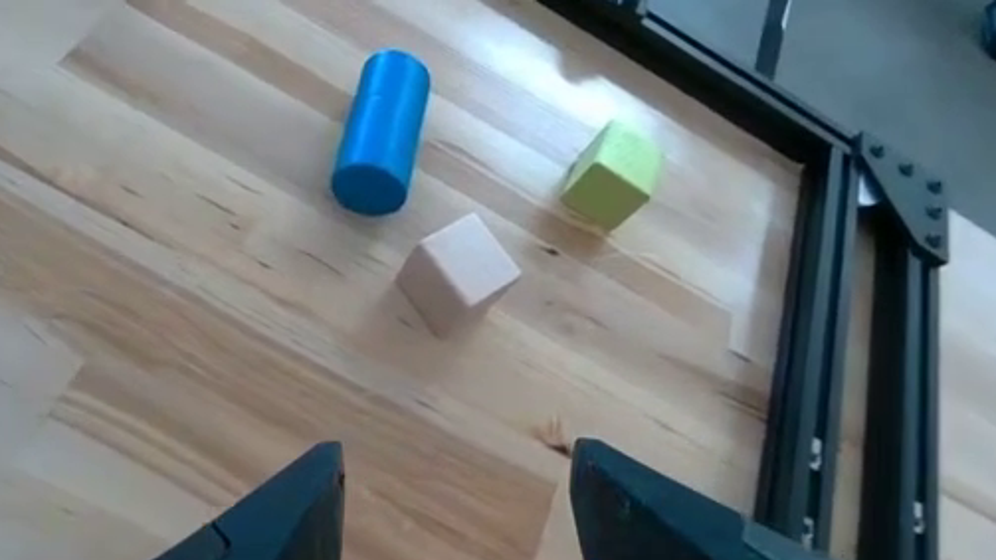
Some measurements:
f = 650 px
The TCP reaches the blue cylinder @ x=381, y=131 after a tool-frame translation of 2 centimetres to the left, 5 centimetres up and 16 centimetres forward.
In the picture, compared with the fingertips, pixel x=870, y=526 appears lower.
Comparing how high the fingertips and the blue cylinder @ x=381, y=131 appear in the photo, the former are lower.
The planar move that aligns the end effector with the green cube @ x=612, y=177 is 8 centimetres to the right and 3 centimetres up.
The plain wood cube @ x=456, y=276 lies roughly 13 centimetres from the fingertips.
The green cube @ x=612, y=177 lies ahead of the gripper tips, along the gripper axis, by 19 centimetres.
